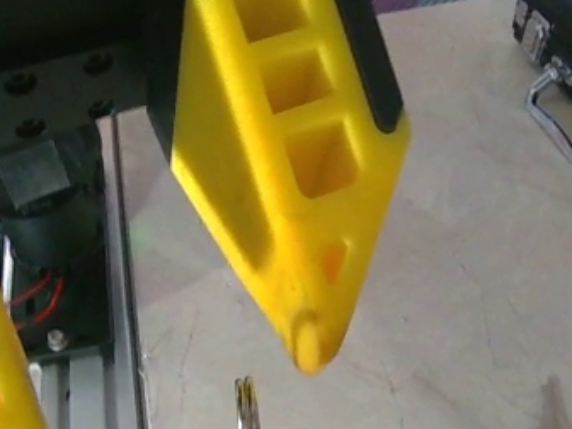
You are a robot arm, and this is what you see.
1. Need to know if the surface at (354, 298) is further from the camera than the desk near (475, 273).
No
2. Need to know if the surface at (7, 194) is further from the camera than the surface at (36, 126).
Yes
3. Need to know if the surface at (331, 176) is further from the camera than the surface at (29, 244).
No
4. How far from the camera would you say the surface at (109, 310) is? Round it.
18 inches
